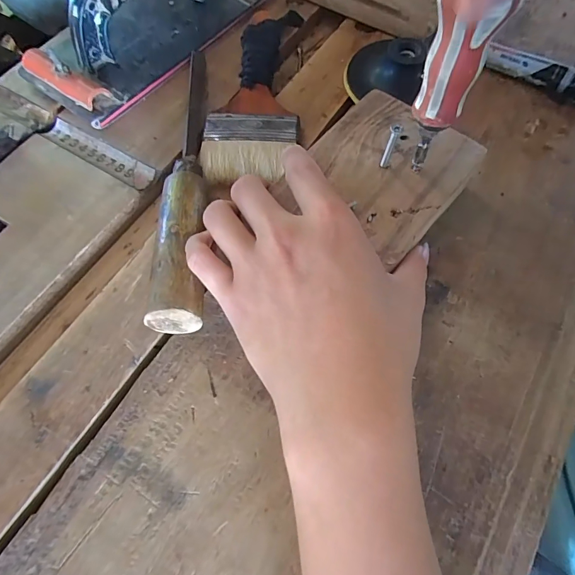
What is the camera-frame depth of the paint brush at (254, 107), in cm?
31.1
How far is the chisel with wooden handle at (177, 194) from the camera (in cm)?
26.1
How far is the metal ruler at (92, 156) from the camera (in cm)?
30.4
